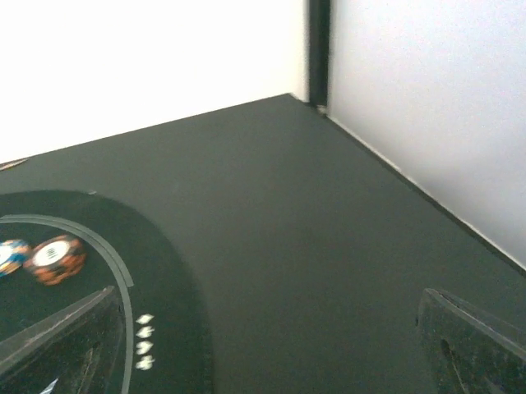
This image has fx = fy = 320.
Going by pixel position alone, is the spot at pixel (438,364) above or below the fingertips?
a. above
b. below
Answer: b. below
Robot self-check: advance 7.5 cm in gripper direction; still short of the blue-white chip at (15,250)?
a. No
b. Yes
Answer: b. Yes
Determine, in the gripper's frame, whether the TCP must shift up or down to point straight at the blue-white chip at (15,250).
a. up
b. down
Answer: b. down
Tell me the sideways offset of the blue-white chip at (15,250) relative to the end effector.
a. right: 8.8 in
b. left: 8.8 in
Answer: b. left: 8.8 in
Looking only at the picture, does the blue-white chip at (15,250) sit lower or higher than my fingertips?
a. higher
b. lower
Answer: a. higher
